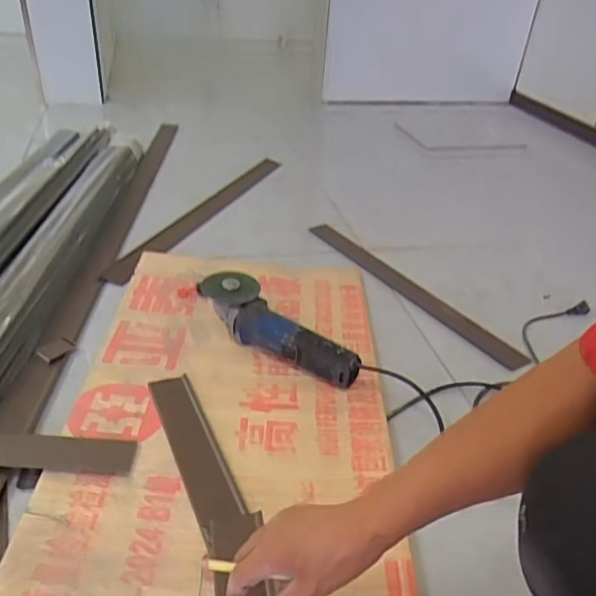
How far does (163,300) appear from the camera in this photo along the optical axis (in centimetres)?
109.6

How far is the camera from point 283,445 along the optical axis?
30.47 inches

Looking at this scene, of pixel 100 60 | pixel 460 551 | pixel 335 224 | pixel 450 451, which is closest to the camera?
pixel 450 451

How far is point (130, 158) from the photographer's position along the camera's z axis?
6.092ft

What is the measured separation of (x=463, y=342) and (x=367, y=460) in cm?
37.6

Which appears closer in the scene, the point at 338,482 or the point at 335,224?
the point at 338,482

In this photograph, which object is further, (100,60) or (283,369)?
(100,60)

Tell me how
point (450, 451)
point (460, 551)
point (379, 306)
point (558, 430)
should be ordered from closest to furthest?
point (558, 430) → point (450, 451) → point (460, 551) → point (379, 306)

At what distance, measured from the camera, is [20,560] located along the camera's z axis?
1.945ft

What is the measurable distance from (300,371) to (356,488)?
25.0cm

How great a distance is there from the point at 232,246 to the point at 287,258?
243 millimetres

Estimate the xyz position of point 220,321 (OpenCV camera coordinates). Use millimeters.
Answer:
(-140, 43, 1017)

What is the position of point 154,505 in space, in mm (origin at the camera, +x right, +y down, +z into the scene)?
(-175, 254, 670)

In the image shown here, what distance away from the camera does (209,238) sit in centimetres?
148.9

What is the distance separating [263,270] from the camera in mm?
1310

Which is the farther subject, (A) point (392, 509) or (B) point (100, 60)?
(B) point (100, 60)

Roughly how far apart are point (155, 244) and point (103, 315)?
1.610ft

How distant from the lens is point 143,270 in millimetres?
1210

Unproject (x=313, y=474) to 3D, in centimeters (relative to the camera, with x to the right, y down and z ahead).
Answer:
(2.1, 23.2, 72.9)

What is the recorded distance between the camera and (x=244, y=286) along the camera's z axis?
979 millimetres

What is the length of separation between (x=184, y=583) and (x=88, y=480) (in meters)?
0.19

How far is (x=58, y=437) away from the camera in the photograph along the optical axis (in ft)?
2.45

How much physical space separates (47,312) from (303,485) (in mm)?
679
